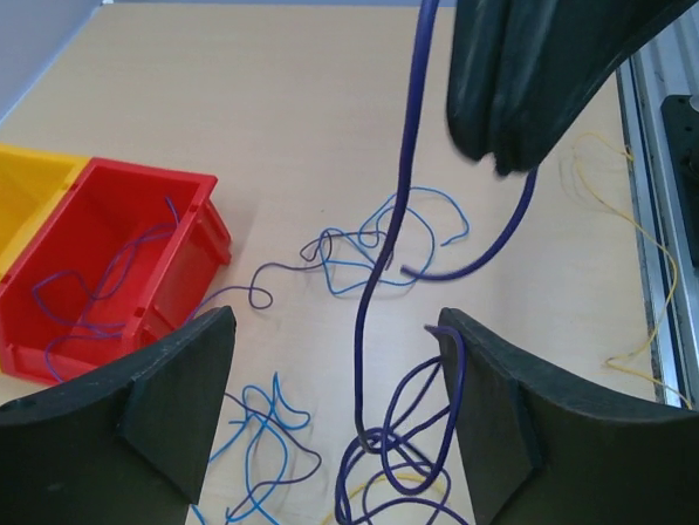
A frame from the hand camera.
Q1. depth from camera for the surface at (669, 484)
Give it in millimetres. Roughly is fine. Say it as you would aloud.
A1. Forty-eight millimetres

Q2. I wonder if the surface at (276, 113) is further away from the camera than the surface at (223, 346). (Y/N)
A2. Y

Q3. What is the depth value of the surface at (641, 319) (millimetres)? Roughly is fine. Say it as you would aloud.
A3. Three hundred forty-three millimetres

Q4. Between the surface at (301, 270) and the surface at (649, 154), what's the distance (millimetres)? Roughly is fine. Say it as you would aloud.
A4. Three hundred forty-one millimetres

Q5. Camera distance of the surface at (649, 154) (millimetres)? Roughly is fine. Say it as you would aloud.
A5. Four hundred twenty-four millimetres

